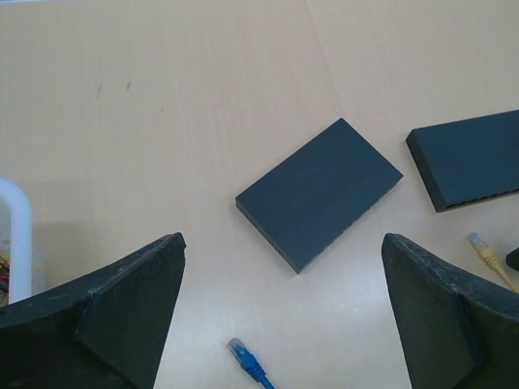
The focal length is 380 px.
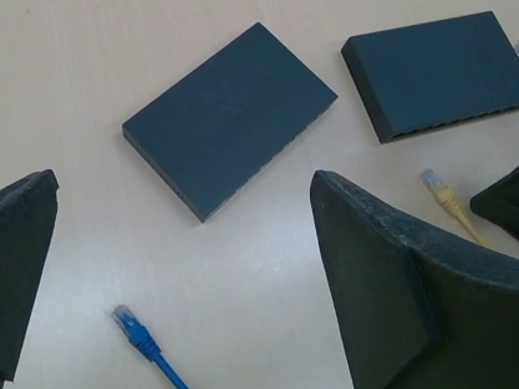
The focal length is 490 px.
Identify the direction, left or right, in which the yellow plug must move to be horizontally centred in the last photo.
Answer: left
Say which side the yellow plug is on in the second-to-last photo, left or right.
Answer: right
